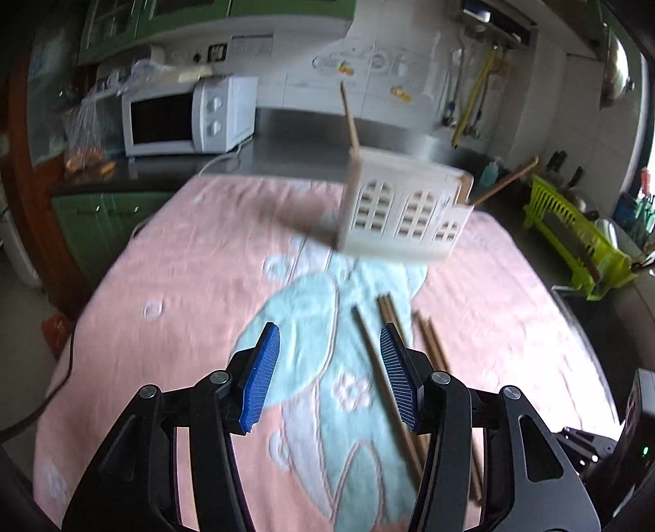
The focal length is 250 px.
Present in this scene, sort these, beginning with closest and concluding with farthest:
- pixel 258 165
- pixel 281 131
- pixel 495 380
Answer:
pixel 495 380 < pixel 258 165 < pixel 281 131

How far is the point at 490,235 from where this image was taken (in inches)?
20.41

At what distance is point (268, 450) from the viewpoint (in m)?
0.161

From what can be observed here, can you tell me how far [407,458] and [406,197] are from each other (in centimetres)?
29.5

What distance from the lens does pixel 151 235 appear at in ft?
1.091

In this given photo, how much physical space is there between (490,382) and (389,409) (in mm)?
138

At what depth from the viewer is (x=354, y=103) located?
35.26 inches

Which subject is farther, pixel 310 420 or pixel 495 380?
pixel 495 380

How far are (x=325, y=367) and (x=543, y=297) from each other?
45.3 centimetres

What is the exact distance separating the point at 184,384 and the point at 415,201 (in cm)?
33.7

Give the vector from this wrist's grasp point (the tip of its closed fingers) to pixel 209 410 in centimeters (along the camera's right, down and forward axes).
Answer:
(-3.4, 0.7, -7.3)

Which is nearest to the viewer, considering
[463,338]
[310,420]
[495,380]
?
[310,420]

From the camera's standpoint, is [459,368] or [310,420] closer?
[310,420]

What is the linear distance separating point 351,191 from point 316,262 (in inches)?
4.23

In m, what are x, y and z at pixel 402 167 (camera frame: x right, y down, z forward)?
(0.088, -0.118, 0.282)

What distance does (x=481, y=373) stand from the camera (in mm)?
241

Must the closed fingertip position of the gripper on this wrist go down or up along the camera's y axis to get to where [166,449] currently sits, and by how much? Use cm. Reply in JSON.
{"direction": "down", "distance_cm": 2.0}

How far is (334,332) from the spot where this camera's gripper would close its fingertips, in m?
0.139

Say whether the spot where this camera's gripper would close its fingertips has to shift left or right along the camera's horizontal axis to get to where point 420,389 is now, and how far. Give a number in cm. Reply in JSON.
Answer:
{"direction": "right", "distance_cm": 2.9}

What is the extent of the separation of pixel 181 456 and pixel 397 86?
3.990 ft

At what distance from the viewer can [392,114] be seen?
92.5 cm

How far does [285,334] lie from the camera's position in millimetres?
252

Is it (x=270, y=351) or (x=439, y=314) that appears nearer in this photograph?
(x=270, y=351)

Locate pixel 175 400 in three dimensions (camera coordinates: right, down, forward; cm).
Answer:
(-5.2, 4.6, 6.4)

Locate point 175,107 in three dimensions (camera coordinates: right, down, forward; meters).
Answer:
(-0.480, -0.486, 0.557)

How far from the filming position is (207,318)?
0.246 meters

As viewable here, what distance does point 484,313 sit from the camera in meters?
0.316
